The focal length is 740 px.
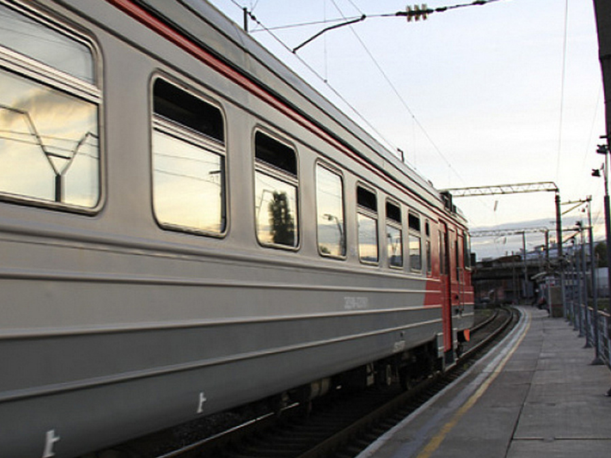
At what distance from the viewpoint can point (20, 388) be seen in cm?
277

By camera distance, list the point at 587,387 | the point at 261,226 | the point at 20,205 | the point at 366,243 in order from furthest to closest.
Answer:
the point at 587,387
the point at 366,243
the point at 261,226
the point at 20,205

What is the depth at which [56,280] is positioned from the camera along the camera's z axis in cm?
294

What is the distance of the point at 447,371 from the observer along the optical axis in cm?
1343

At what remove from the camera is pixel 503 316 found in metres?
43.0

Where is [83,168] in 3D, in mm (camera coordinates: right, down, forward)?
(-979, -267, 3279)

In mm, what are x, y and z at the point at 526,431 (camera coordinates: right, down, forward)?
(2221, 2042, 7482)

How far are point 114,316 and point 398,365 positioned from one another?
21.6 feet

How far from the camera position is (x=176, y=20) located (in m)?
4.10

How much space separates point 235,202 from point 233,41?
109 centimetres

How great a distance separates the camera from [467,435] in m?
7.36

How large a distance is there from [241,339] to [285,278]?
0.80 metres

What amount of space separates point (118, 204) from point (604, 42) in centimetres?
788

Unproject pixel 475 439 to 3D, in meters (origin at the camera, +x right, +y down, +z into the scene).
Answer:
(1.63, 2.02, 7.12)

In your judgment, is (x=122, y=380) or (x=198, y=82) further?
(x=198, y=82)

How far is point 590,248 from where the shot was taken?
16972 mm

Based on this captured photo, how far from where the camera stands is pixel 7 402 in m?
2.72

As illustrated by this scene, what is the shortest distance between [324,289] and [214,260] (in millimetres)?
1828

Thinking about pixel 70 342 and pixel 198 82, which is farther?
pixel 198 82

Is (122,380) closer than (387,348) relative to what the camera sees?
Yes

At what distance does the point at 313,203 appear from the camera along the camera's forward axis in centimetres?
599

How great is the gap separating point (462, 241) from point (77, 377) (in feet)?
39.8

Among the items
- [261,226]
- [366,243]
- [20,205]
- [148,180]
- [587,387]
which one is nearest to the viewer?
[20,205]
